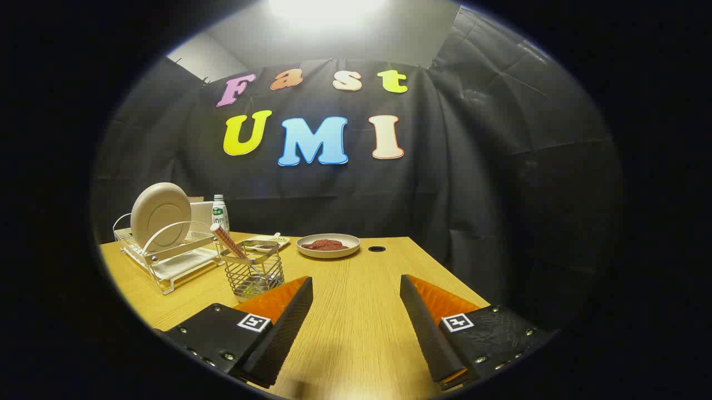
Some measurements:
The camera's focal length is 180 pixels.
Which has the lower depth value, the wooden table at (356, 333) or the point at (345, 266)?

The wooden table at (356, 333).

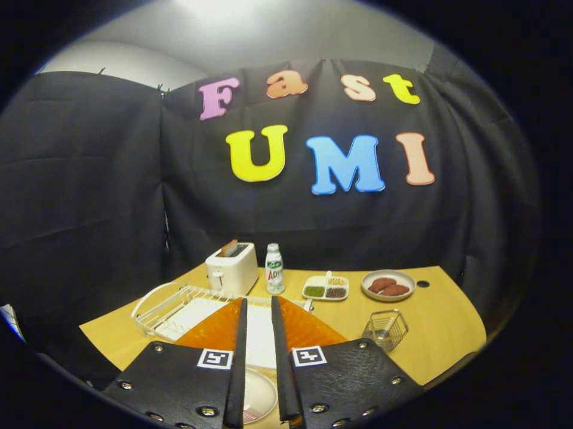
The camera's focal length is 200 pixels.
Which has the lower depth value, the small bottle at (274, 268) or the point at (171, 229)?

The small bottle at (274, 268).

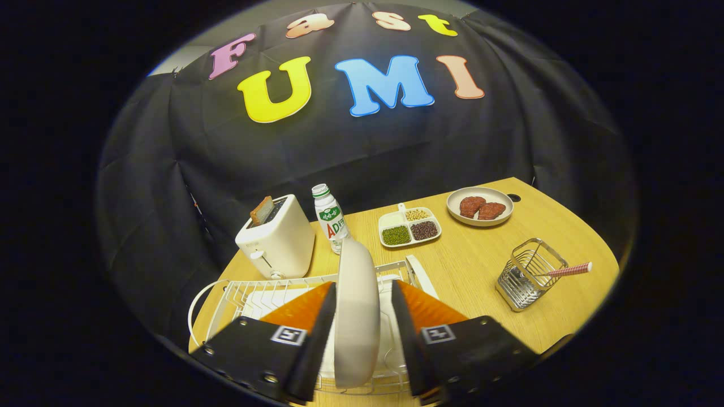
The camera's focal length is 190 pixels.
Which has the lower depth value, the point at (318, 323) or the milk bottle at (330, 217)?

The point at (318, 323).

